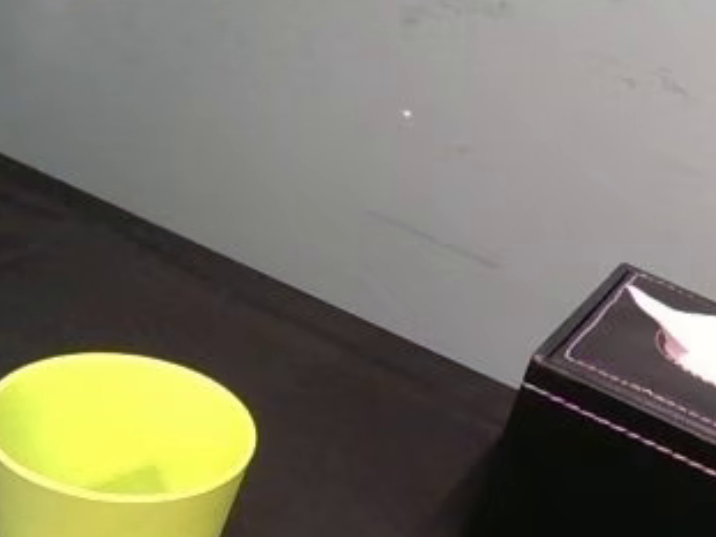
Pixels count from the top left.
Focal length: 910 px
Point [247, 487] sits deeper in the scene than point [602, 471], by 6.3 centimeters.
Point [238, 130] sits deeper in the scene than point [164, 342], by 38.6 centimeters.
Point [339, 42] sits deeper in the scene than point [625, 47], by 10.7 centimeters.
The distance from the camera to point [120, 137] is 87.6 centimeters.
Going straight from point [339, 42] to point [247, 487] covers 47.7 centimeters.
